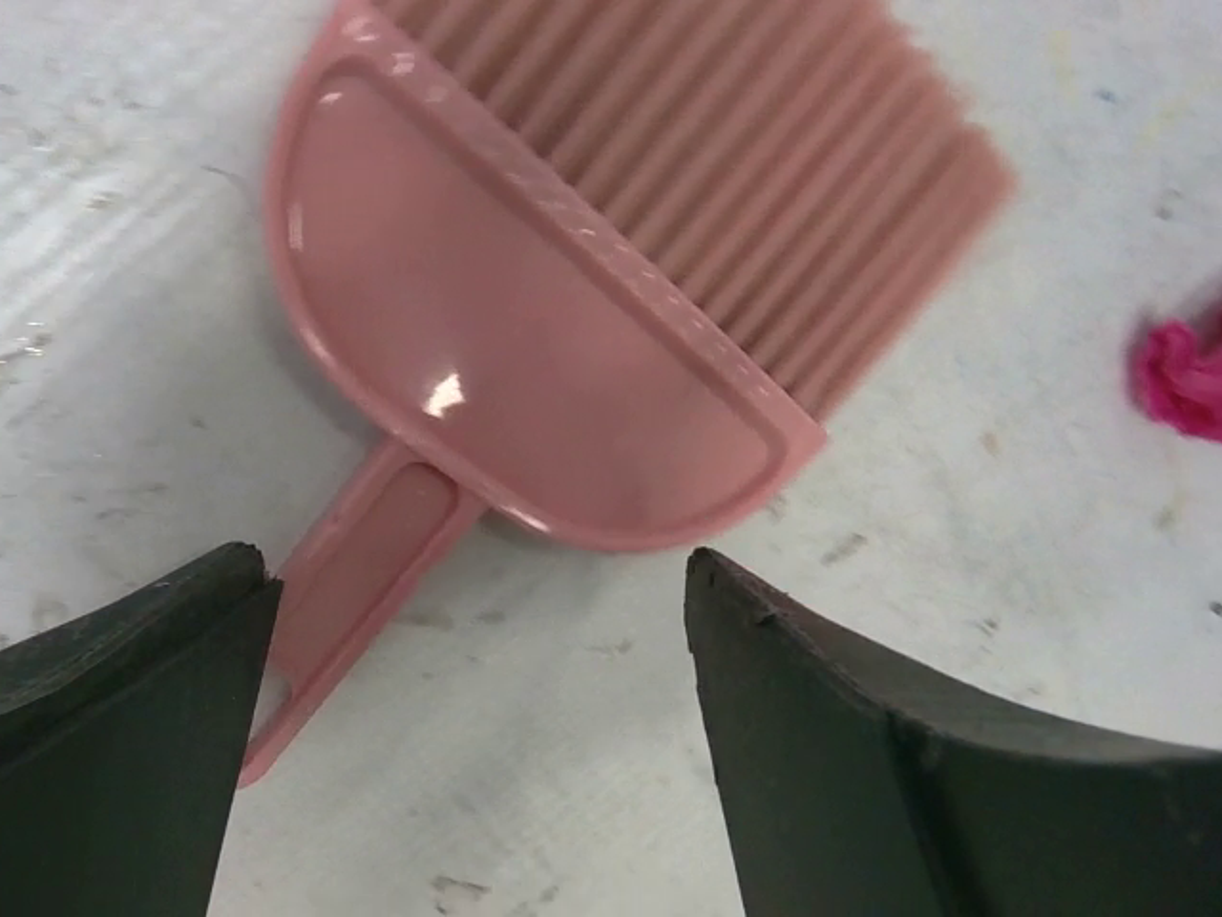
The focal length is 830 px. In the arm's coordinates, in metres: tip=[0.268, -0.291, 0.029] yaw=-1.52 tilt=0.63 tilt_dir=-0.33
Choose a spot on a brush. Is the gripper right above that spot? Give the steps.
Brush: pixel (556, 323)
Where the gripper would land: (456, 532)
Error right in the image ≈ 0.019 m
Error up in the image ≈ 0.041 m
Image right, in the arm's axes = (cos(yaw), sin(yaw)) = (cos(-1.52), sin(-1.52)) = (0.051, -0.999)
Image up, in the arm's axes = (-sin(yaw), cos(yaw)) = (0.999, 0.051)
Move = error right × image right + error up × image up = 0.019 × (0.051, -0.999) + 0.041 × (0.999, 0.051) = (0.042, -0.017) m
Goal = tip + move = (0.268, -0.291) + (0.042, -0.017) = (0.310, -0.308) m
Length of the move = √(0.042² + (-0.017)²) = 0.045 m
Lined up (within 0.02 m)? 0.045 ≥ 0.02, so no
